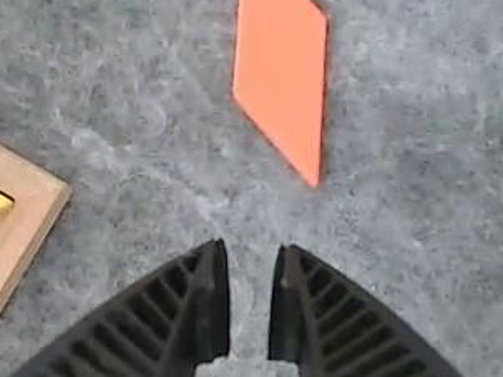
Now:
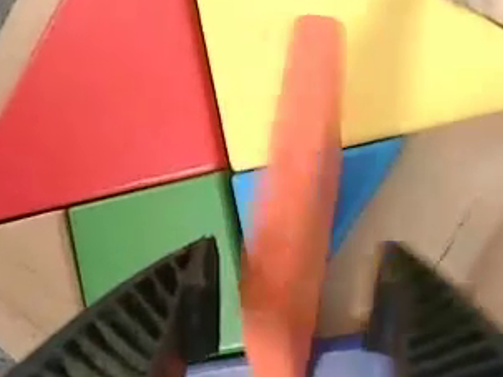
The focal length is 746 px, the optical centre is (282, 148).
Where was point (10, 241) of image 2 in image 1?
out of view
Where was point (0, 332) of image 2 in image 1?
out of view
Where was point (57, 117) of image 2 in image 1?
out of view
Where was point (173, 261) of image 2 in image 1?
on the gripper
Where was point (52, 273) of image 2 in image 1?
out of view
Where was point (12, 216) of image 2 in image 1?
out of view
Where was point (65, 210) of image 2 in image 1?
out of view
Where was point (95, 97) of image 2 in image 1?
out of view
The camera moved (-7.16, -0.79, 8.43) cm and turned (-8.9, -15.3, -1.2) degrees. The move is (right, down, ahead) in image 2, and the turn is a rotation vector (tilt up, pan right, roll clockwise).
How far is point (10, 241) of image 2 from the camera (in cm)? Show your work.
In image 1: out of view, so can't triangulate
Depth by eye: about 16.2 cm
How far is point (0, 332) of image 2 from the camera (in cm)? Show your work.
In image 1: out of view, so can't triangulate
Depth by eye: about 16.3 cm
